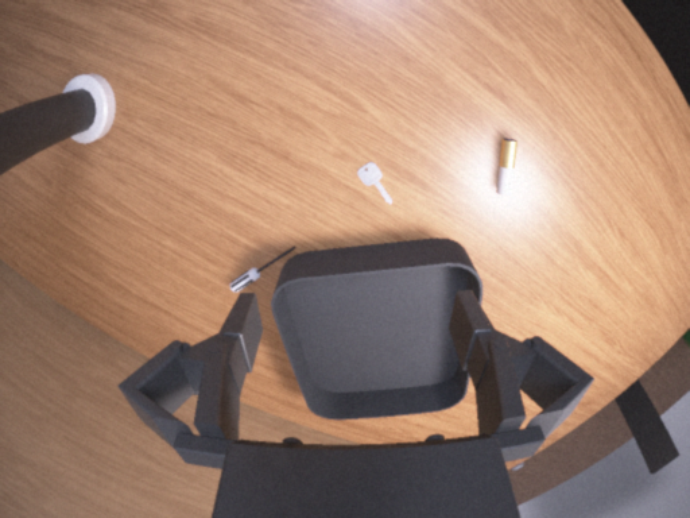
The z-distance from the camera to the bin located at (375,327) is 19.0 inches.
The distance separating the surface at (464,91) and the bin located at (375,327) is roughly 13.2 inches.
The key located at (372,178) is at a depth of 14.5 inches.
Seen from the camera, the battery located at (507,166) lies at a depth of 13.3 inches.
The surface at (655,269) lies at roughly 16.5 inches from the camera.
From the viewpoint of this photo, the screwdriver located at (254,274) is 16.8 inches away.
